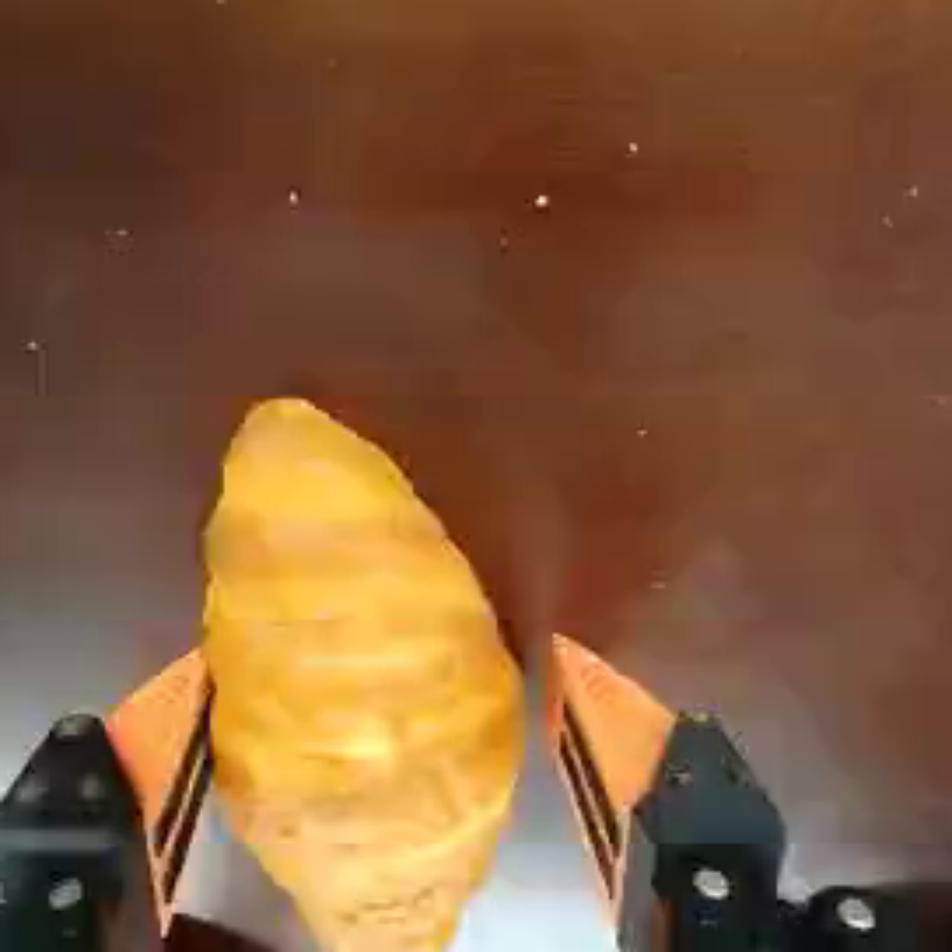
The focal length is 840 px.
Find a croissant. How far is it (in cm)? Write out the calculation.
Pixel: (369, 680)
Endpoints: (215, 694), (519, 694)
Span in the image = 519 - 215 = 304 px
True span ≈ 5.9 cm
Depth = focal length * true span / span in the image = 840 * 5.9 / 304 = 16.3 cm
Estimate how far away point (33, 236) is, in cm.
17.1
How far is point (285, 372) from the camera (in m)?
0.173
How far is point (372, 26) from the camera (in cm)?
14.7
